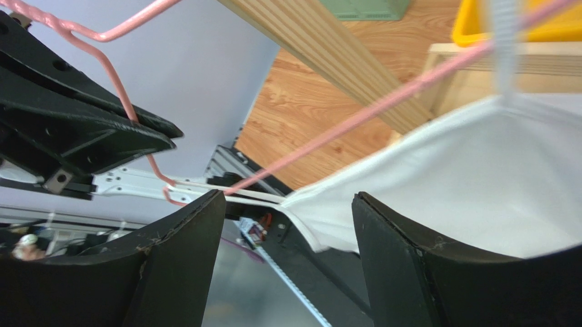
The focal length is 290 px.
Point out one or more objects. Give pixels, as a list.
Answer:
- hanger [345, 126]

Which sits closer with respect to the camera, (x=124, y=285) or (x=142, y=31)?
(x=124, y=285)

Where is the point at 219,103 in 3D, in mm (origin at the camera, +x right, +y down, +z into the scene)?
(-191, -167, 831)

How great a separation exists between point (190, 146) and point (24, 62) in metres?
0.696

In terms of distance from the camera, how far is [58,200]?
0.679 metres

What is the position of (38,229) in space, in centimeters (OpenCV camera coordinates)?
(-56.1, 15.1, 65.4)

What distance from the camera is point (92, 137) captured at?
0.622 ft

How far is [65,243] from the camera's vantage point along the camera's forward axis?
68.2cm

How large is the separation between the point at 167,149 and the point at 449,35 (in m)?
0.471

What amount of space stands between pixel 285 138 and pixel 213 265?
56.2cm

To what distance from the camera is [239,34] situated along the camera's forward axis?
2.528 ft

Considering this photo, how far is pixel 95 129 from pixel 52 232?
66.6 cm

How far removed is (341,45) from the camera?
27.4 centimetres

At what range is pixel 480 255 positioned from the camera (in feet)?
0.225

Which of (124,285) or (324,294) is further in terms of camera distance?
(324,294)

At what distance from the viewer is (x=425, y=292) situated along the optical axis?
0.067 meters

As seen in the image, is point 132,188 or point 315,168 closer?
point 132,188

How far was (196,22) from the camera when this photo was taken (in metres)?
0.707
